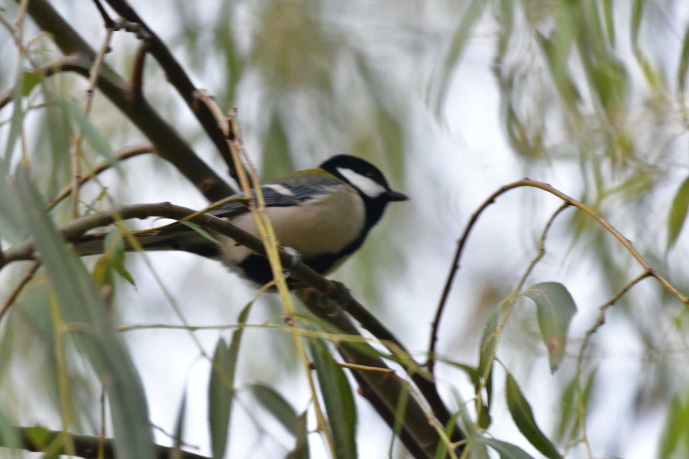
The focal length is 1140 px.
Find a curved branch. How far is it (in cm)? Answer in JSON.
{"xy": [101, 168], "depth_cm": 43.6}
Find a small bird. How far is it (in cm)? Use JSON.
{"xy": [293, 215], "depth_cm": 52.0}
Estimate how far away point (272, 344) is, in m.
0.556
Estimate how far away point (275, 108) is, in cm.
54.8
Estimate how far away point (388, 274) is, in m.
0.582
